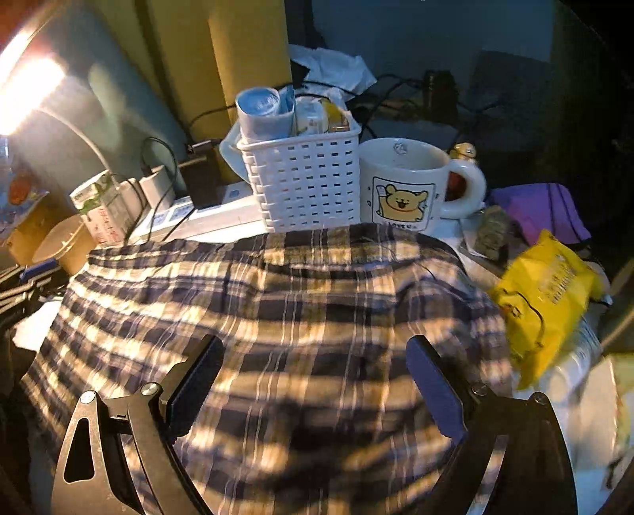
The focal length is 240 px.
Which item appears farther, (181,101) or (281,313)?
(181,101)

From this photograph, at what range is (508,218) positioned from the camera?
0.186 meters

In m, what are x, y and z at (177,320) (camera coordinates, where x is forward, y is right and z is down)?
(0.165, -0.104, 0.038)

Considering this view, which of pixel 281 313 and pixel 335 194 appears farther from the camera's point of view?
pixel 335 194

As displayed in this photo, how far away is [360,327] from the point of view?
14.5 centimetres

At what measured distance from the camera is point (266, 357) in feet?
0.459

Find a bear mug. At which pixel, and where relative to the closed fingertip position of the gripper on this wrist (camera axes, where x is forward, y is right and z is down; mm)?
(408,186), offset (61, 80, -109)

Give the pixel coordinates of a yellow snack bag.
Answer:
(547, 301)

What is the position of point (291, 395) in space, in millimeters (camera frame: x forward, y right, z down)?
(120, -12, 67)

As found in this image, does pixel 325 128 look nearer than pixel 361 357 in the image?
No

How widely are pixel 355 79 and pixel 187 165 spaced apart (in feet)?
0.689

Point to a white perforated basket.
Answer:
[305,182]

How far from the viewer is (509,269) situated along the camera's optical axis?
5.74 inches

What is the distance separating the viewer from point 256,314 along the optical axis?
161mm

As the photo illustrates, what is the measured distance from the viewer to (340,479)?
0.087 meters

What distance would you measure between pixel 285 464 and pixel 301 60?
0.343 metres

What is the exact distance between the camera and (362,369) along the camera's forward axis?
12.7 centimetres

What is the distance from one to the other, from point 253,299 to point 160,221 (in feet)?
0.678

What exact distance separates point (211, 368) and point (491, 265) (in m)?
0.240

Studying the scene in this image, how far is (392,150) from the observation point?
9.53 inches
